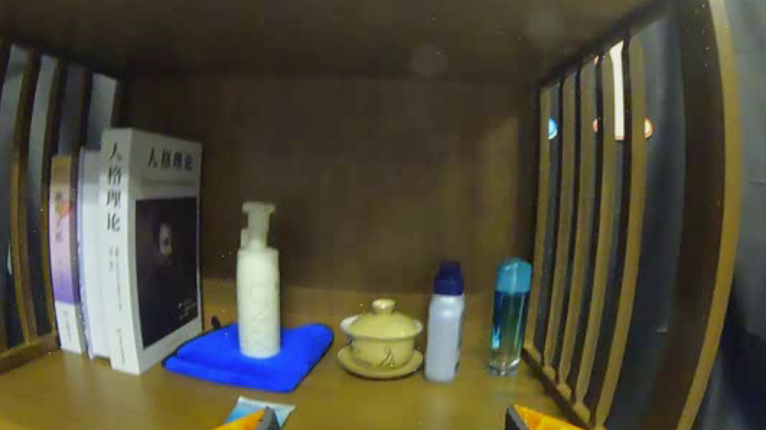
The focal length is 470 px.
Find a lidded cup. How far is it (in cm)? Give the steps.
Pixel: (381, 339)
Opposite edges: (345, 339), (416, 339)
Size in the image = 416 - 345 = 71 px
Actual size: about 6.7 cm
Depth = focal length * actual size / size in the image = 470 * 6.7 / 71 = 44.4 cm
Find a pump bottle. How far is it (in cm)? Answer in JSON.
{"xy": [258, 284], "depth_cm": 44.8}
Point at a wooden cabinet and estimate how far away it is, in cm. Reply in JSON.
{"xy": [322, 25], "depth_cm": 36.2}
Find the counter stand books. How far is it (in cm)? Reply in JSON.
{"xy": [149, 248], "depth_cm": 42.0}
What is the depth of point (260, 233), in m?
0.459
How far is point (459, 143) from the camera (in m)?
0.537
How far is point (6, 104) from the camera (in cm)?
71.9
